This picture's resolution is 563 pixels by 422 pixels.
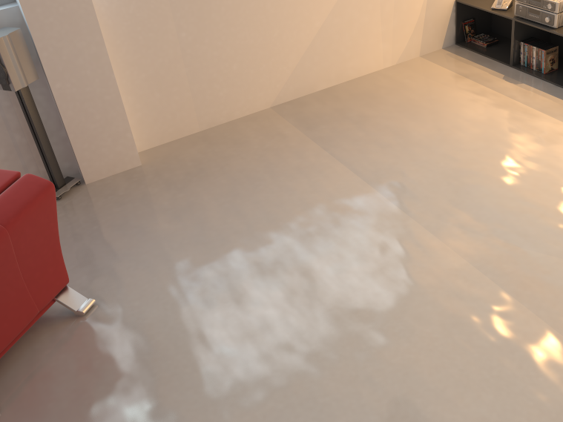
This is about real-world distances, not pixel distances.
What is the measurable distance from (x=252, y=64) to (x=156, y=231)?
163cm

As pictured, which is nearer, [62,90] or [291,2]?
[62,90]

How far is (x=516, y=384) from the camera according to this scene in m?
2.69

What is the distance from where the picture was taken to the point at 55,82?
416cm

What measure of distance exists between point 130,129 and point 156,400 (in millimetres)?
2186

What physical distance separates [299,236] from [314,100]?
1.76 metres

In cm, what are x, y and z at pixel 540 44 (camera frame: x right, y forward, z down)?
(199, 497, -128)

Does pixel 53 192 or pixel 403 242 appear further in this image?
pixel 403 242

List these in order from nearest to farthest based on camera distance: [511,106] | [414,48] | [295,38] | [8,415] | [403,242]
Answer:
[8,415] < [403,242] < [511,106] < [295,38] < [414,48]

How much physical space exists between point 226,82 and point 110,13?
0.98 metres

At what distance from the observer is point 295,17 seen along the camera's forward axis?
4906 millimetres

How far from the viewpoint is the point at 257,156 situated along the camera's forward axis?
15.0ft

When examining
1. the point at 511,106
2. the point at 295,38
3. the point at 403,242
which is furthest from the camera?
the point at 295,38

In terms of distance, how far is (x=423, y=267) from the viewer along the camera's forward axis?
3.36 metres

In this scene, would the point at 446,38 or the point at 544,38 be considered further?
the point at 446,38

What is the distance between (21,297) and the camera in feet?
10.4

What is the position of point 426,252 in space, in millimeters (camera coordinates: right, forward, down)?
(765, 3455, 220)

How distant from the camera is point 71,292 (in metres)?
3.46

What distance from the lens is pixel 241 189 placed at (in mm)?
4232

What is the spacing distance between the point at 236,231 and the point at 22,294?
1.22m

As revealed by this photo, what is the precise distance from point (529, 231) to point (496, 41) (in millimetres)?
2639

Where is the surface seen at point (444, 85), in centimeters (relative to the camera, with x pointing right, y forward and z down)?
(127, 506, -98)

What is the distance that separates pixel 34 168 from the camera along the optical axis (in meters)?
4.56
